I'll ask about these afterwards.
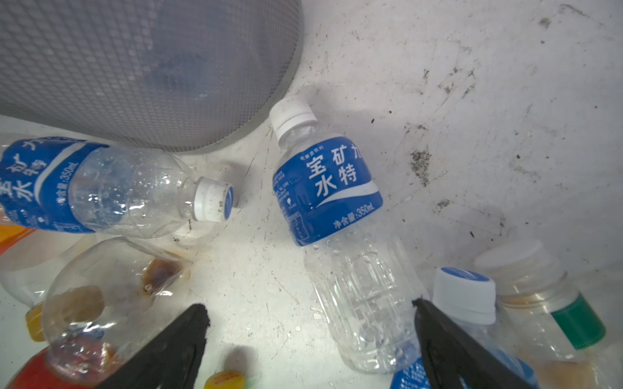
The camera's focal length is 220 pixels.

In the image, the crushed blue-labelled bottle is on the left.
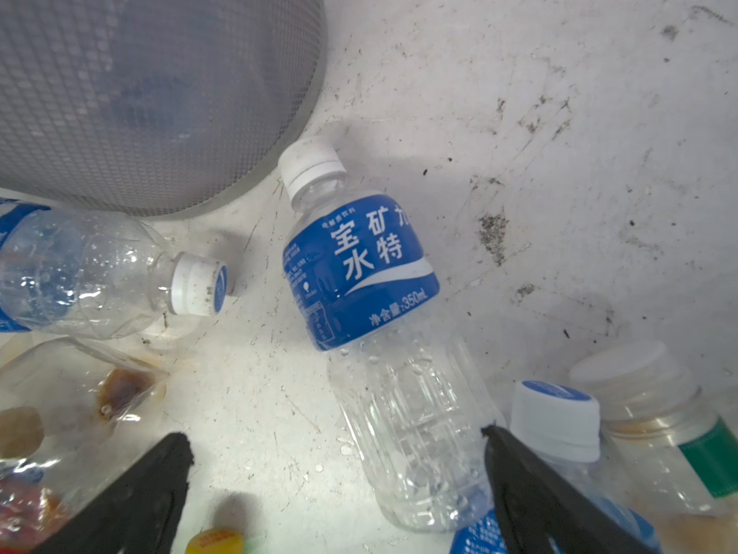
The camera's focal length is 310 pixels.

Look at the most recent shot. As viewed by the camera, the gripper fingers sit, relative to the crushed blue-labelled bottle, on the right.
